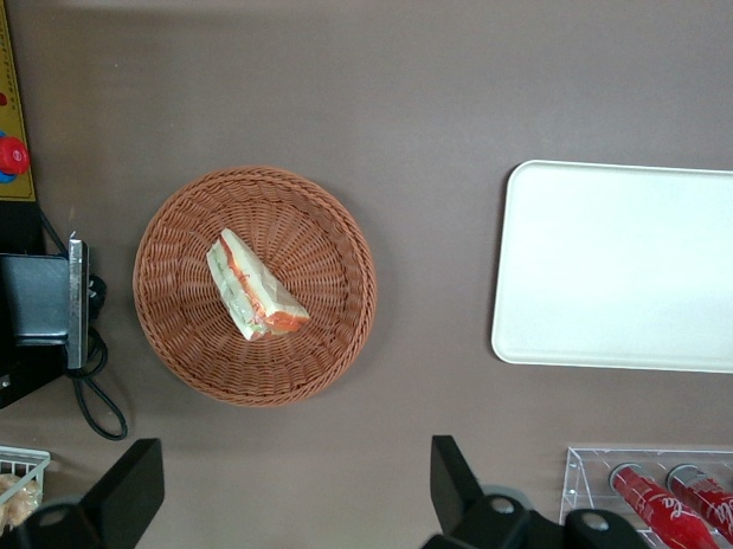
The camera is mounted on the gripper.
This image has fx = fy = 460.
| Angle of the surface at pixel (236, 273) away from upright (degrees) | 47 |
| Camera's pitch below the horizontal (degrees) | 82 |
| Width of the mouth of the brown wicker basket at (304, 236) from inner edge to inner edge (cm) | 27.4 |
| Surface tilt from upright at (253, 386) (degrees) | 31 |
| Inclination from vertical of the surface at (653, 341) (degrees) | 90 |
